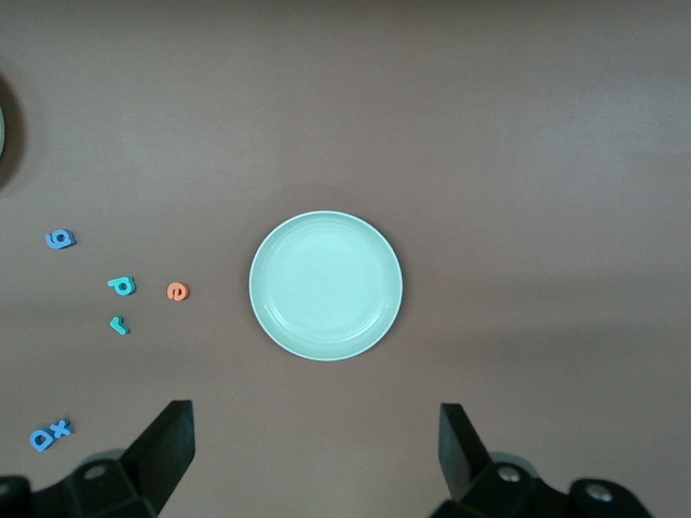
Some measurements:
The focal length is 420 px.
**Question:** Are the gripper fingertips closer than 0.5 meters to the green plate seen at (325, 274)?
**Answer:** Yes

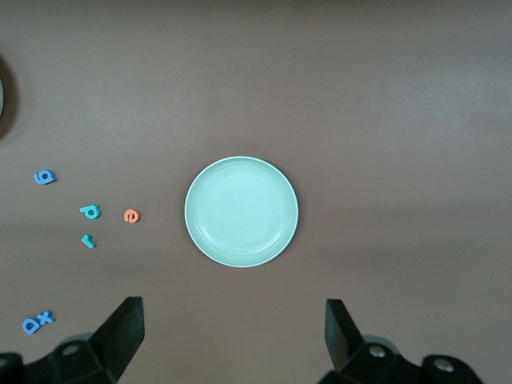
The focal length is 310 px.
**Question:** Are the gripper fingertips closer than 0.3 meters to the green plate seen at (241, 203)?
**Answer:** No

